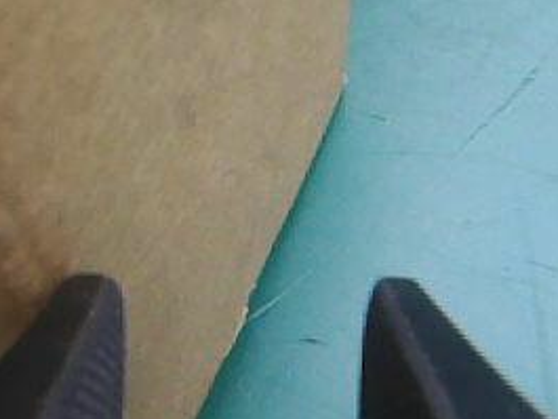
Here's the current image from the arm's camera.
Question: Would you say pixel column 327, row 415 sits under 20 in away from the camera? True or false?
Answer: true

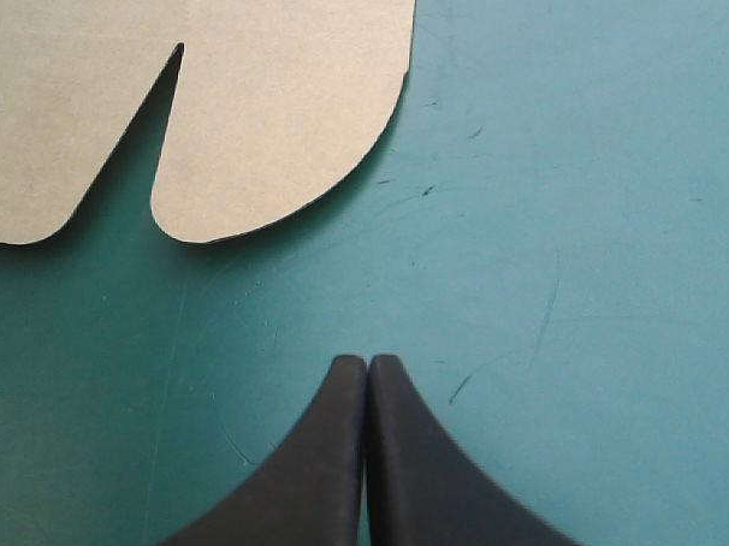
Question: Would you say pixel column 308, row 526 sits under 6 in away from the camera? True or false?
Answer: true

